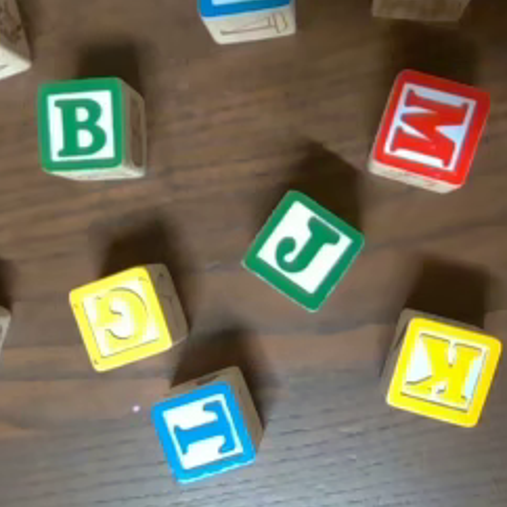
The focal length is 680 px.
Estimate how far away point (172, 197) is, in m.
0.258
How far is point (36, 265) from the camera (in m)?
0.270
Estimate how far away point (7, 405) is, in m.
0.280
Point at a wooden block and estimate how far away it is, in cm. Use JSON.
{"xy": [443, 359], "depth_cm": 21.9}
